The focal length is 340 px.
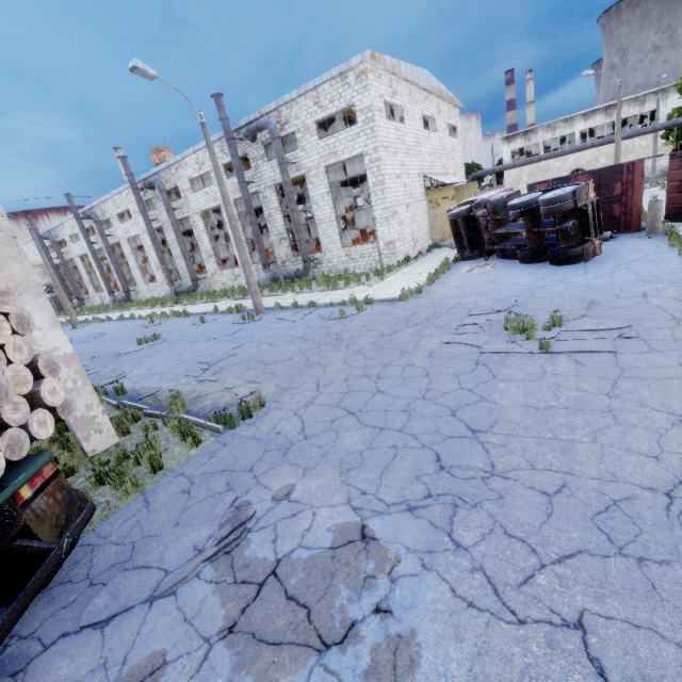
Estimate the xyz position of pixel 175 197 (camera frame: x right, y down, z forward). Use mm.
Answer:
(-20470, -17706, 42125)

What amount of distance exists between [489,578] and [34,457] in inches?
189

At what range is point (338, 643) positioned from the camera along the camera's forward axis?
2920 mm

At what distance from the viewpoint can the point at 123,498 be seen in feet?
18.0

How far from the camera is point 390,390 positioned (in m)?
6.88

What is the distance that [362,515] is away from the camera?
4.12m

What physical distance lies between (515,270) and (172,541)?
1467 centimetres

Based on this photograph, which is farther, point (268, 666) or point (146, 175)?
point (146, 175)

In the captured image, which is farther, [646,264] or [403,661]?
[646,264]

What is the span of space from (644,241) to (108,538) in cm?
1943

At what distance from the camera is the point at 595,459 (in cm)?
414

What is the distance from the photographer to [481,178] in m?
72.8

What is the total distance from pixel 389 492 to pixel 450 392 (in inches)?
102

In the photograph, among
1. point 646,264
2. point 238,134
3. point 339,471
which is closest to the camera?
point 339,471

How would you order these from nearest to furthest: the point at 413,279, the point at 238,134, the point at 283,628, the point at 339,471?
the point at 283,628 → the point at 339,471 → the point at 413,279 → the point at 238,134

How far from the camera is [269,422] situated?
6.73 metres

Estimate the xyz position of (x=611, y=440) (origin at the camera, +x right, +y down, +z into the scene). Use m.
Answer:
(3.47, 1.28, 4.38)

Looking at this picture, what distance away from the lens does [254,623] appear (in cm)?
322

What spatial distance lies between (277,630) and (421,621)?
131 centimetres

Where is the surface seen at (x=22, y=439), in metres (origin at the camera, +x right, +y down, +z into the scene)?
(-3.25, 1.01, 3.49)

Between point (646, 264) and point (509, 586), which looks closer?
point (509, 586)

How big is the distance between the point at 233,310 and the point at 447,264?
11.7 meters

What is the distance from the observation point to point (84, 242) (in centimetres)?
4222
